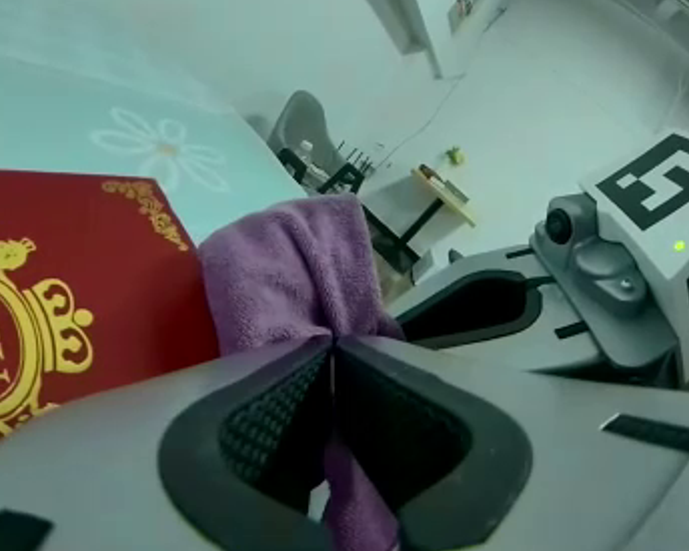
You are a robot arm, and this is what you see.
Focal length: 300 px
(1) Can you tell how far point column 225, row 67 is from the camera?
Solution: 83.6 cm, roughly.
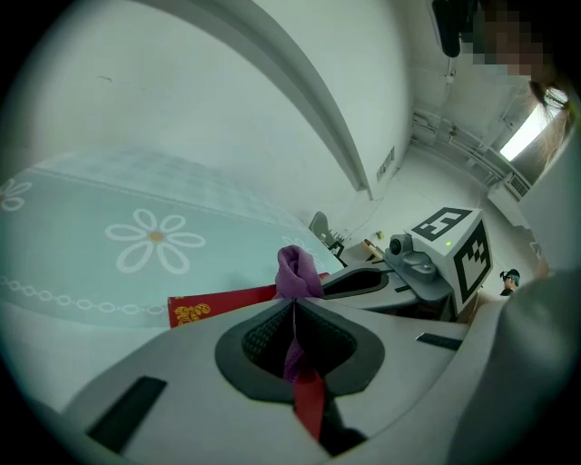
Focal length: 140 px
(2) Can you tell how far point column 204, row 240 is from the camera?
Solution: 22.5 cm, roughly.
